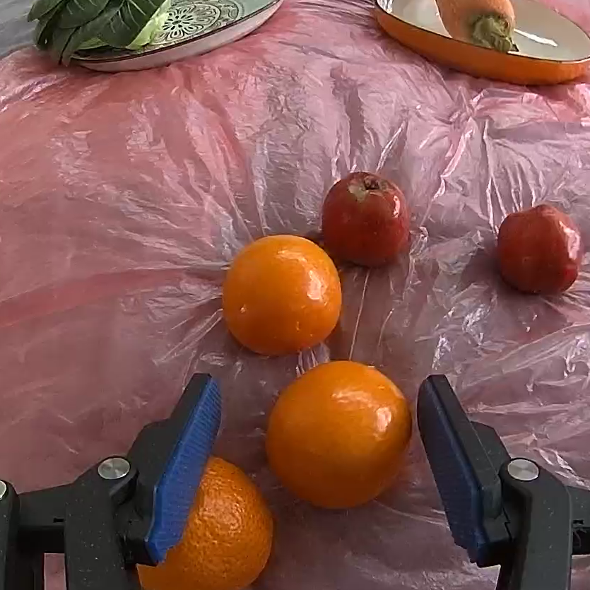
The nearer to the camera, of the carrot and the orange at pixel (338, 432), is the orange.
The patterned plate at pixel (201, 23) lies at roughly 28 centimeters from the camera.
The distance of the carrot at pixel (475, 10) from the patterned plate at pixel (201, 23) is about 20 centimeters.
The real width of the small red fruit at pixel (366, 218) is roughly 3 centimeters.
